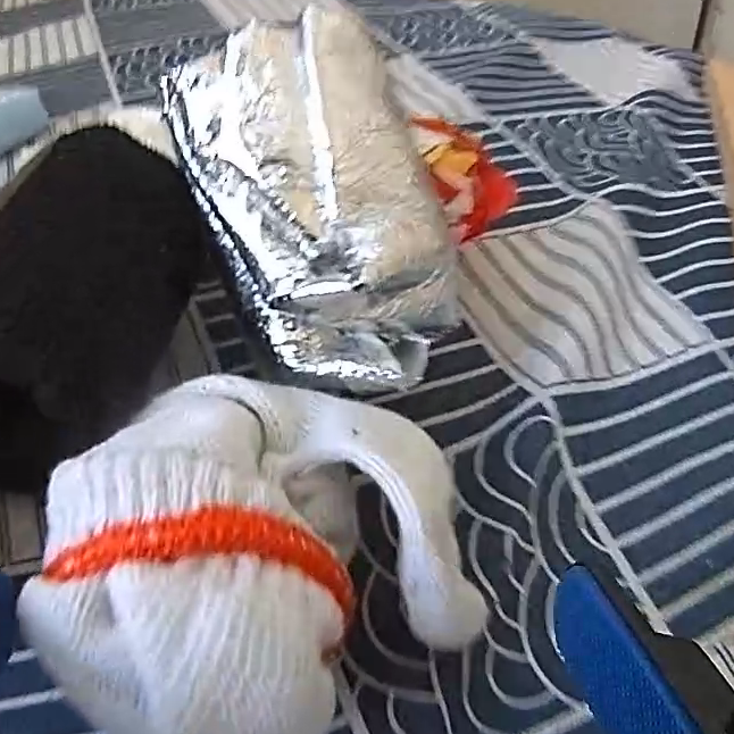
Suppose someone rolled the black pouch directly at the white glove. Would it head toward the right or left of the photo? right
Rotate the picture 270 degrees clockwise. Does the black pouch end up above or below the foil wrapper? below
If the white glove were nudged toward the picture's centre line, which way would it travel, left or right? right
